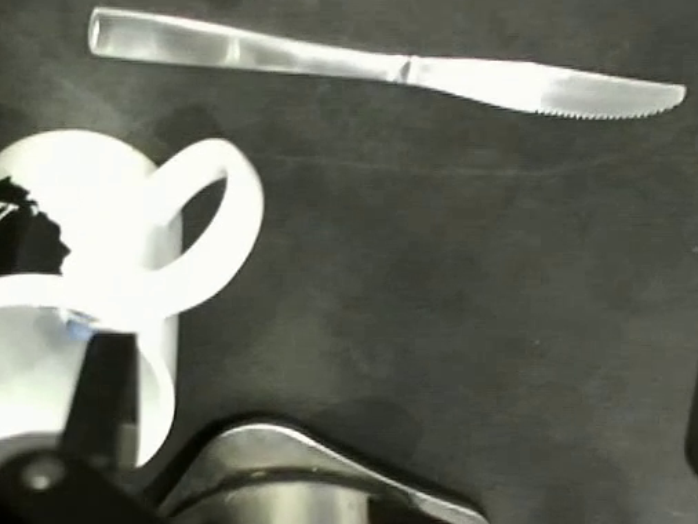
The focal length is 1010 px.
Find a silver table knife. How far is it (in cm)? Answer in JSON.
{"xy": [316, 59], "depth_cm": 36.8}
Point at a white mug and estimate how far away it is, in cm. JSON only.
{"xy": [24, 242], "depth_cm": 31.6}
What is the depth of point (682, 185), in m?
0.397
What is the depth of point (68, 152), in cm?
37.0
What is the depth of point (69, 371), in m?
0.367
